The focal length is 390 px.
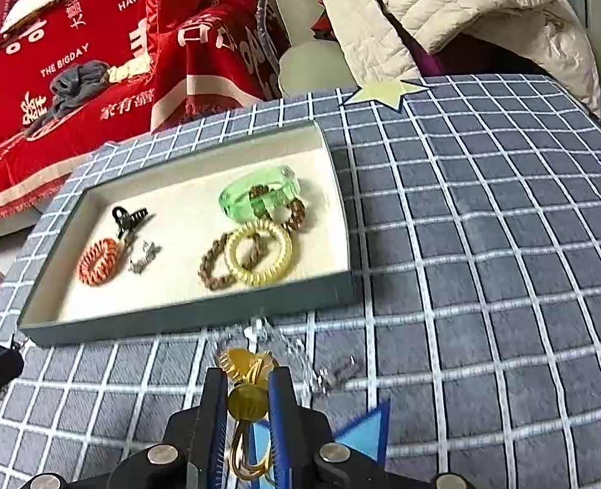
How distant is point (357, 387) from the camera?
215 millimetres

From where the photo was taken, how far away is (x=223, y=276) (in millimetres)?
292

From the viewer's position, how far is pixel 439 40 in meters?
0.57

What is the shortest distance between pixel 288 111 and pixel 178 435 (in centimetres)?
46.7

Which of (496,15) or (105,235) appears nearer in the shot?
(105,235)

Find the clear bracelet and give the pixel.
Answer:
[286,351]

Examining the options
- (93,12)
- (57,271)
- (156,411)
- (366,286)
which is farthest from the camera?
(93,12)

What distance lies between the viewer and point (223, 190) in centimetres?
35.3

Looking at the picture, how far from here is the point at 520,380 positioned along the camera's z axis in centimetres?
19.1

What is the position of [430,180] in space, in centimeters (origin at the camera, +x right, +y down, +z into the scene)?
(11.9, -5.9, 33.2)

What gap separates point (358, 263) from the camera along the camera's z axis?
0.28 meters

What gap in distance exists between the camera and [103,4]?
1.29 m

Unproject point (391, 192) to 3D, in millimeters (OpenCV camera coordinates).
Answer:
(81, -47, 331)

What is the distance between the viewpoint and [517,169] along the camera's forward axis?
0.32 m

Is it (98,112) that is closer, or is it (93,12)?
(98,112)

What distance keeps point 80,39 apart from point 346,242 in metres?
1.76

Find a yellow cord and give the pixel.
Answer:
[246, 408]

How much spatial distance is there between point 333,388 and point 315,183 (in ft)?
0.66

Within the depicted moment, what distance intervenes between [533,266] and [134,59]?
156.4cm
